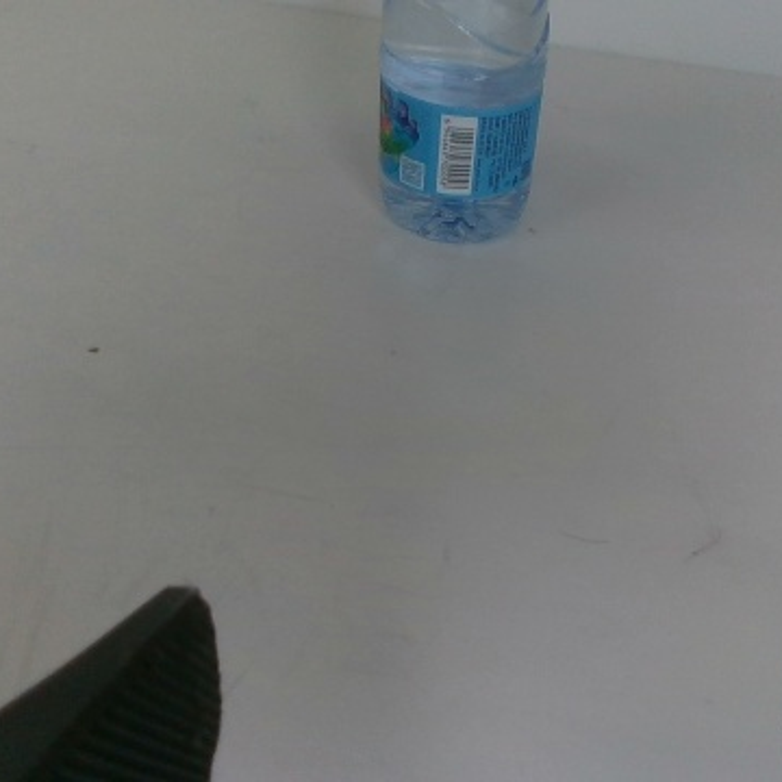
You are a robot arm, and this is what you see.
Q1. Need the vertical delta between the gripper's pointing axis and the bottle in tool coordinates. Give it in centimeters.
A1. In the gripper frame, the vertical correction needed to align with the bottle is 6.4 centimeters up.

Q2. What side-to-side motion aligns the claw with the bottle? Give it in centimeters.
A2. In the left-right direction, the bottle is displaced from the claw by 0.7 centimeters to the left.

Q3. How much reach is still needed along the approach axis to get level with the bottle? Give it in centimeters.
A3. Projected onto the approach axis, the distance from the fingertips to the bottle comes to 28.1 centimeters.

